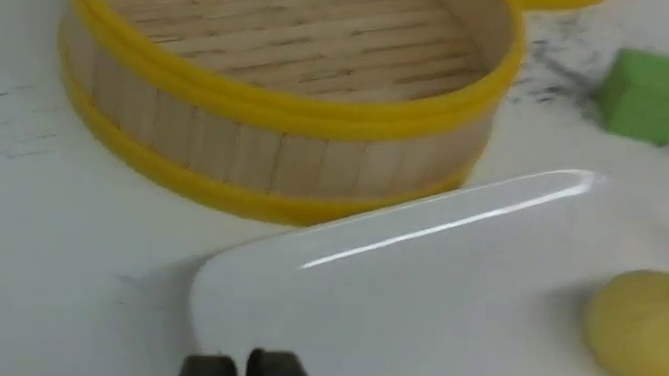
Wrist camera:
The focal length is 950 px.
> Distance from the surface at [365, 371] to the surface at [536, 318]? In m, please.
They're about 0.08m apart.
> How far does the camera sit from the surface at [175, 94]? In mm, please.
Approximately 382mm.
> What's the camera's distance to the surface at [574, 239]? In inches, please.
Roughly 18in.
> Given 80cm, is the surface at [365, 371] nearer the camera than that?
yes
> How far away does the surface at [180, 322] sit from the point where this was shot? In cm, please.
Roughly 36cm from the viewpoint.
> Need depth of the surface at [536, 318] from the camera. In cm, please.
Somewhere near 41cm.
